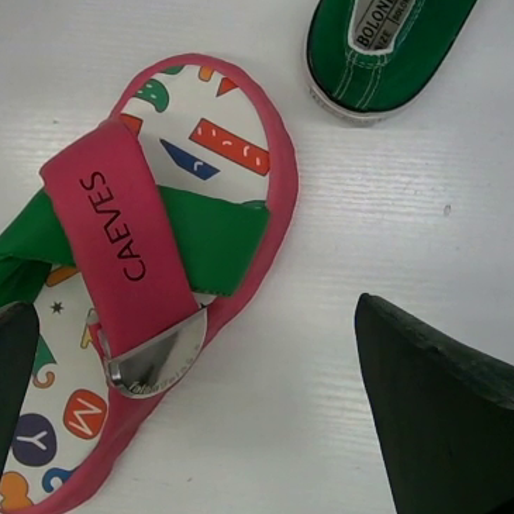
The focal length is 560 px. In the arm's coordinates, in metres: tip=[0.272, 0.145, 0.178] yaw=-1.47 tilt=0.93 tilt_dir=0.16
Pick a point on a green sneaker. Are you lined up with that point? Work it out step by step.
Green sneaker: pixel (382, 34)
Going straight down, the gripper lands at: (219, 294)
Error right in the picture ≈ 0.070 m
Error up in the picture ≈ 0.108 m
Picture right, in the arm's axes = (cos(yaw), sin(yaw)) = (cos(-1.47), sin(-1.47)) = (0.101, -0.995)
Picture up, in the arm's axes = (-sin(yaw), cos(yaw)) = (0.995, 0.101)
Move = error right * picture right + error up * picture up = 0.070 * (0.101, -0.995) + 0.108 * (0.995, 0.101) = (0.115, -0.059) m
Goal = tip + move = (0.272, 0.145) + (0.115, -0.059) = (0.387, 0.086) m
Length of the move = sqrt(0.115^2 + (-0.059)^2) = 0.129 m
Lined up (within 0.02 m)? 0.129 >= 0.02, so no
